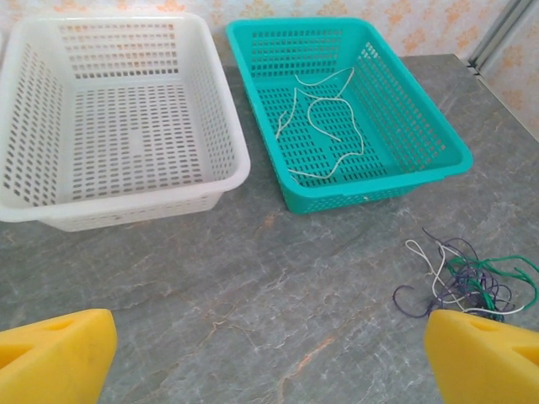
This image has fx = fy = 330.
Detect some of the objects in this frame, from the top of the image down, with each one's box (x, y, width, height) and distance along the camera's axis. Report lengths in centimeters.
1. white plastic basket: [0, 13, 250, 218]; 50.4 cm
2. teal plastic basket: [227, 18, 245, 196]; 50.2 cm
3. purple string: [392, 228, 123, 94]; 43.7 cm

